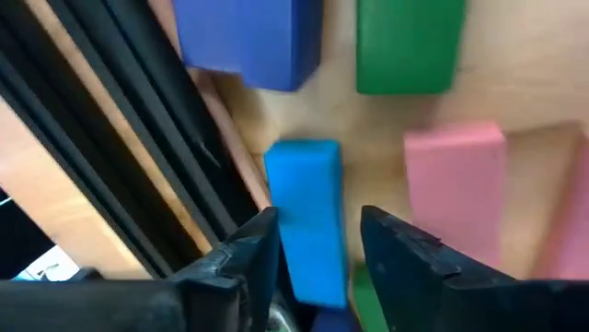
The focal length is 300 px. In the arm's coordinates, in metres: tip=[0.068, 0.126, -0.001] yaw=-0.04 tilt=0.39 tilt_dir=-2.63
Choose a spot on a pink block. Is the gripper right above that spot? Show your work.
Pink block: at (456, 152)
Going straight down, the gripper lands at: (324, 220)
Gap right in the picture: about 0.036 m
Gap up in the picture: about 0.035 m
Picture right, in the arm's axes = (cos(yaw), sin(yaw)) = (cos(-0.04), sin(-0.04)) = (0.999, -0.040)
Picture up, in the arm's axes = (-sin(yaw), cos(yaw)) = (0.040, 0.999)
Move = gap right * picture right + gap up * picture up = 0.036 * (0.999, -0.040) + 0.035 * (0.040, 0.999) = (0.037, 0.034) m
Goal = tip + move = (0.068, 0.126) + (0.037, 0.034) = (0.105, 0.160) m
Length of the move = sqrt(0.037^2 + 0.034^2) = 0.050 m
Lined up (within 0.02 m)? 0.050 >= 0.02, so no
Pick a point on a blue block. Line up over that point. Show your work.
Blue block: at (304, 161)
Going straight down, the gripper lands at: (324, 220)
Gap right in the picture: about -0.006 m
Gap up in the picture: about 0.026 m
Picture right, in the arm's axes = (cos(yaw), sin(yaw)) = (cos(-0.04), sin(-0.04)) = (0.999, -0.040)
Picture up, in the arm's axes = (-sin(yaw), cos(yaw)) = (0.040, 0.999)
Move = gap right * picture right + gap up * picture up = -0.006 * (0.999, -0.040) + 0.026 * (0.040, 0.999) = (-0.005, 0.026) m
Goal = tip + move = (0.068, 0.126) + (-0.005, 0.026) = (0.063, 0.152) m
Length of the move = sqrt((-0.005)^2 + 0.026^2) = 0.026 m
Lined up to begin with (within 0.02 m)? 0.026 >= 0.02, so no
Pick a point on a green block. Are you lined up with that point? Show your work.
Green block: at (408, 44)
Going straight down, the gripper lands at: (324, 220)
Gap right in the picture: about 0.019 m
Gap up in the picture: about 0.062 m
Picture right, in the arm's axes = (cos(yaw), sin(yaw)) = (cos(-0.04), sin(-0.04)) = (0.999, -0.040)
Picture up, in the arm's axes = (-sin(yaw), cos(yaw)) = (0.040, 0.999)
Move = gap right * picture right + gap up * picture up = 0.019 * (0.999, -0.040) + 0.062 * (0.040, 0.999) = (0.021, 0.061) m
Goal = tip + move = (0.068, 0.126) + (0.021, 0.061) = (0.089, 0.187) m
Length of the move = sqrt(0.021^2 + 0.061^2) = 0.065 m
Lined up (within 0.02 m)? 0.065 >= 0.02, so no
